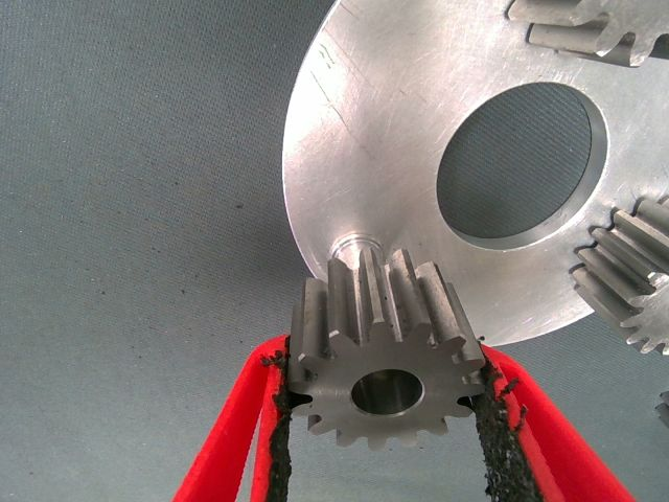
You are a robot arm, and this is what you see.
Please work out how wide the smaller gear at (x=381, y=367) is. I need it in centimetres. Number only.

3.9

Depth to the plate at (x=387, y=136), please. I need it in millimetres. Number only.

111

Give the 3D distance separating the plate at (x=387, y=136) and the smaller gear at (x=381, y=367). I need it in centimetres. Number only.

6.3

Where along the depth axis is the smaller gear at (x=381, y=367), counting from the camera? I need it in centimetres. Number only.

8.1

